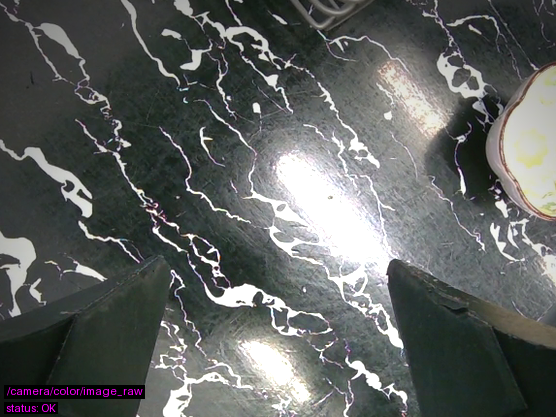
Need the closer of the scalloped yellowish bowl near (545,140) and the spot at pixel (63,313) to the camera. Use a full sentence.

Of the scalloped yellowish bowl near (545,140) and the spot at pixel (63,313), the camera is closer to the spot at pixel (63,313).

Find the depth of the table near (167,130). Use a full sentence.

The table near (167,130) has a depth from the camera of 0.237 m.

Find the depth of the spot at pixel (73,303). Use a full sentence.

From the viewpoint of this photo, the spot at pixel (73,303) is 0.094 m away.

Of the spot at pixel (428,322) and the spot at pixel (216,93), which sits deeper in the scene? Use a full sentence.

Between the spot at pixel (428,322) and the spot at pixel (216,93), the more distant from the lens is the spot at pixel (216,93).

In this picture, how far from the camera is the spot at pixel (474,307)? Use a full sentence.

In this image, the depth of the spot at pixel (474,307) is roughly 0.095 m.

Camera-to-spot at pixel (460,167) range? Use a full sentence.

In this image, the depth of the spot at pixel (460,167) is roughly 0.269 m.

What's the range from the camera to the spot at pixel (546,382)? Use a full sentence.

The spot at pixel (546,382) appears at a camera distance of 0.062 m.

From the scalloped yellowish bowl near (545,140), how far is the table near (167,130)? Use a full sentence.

Measured in 3D, the distance from the scalloped yellowish bowl near (545,140) to the table near (167,130) is 0.265 m.

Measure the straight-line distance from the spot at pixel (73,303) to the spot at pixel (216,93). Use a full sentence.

Measured in 3D, the distance from the spot at pixel (73,303) to the spot at pixel (216,93) is 0.177 m.

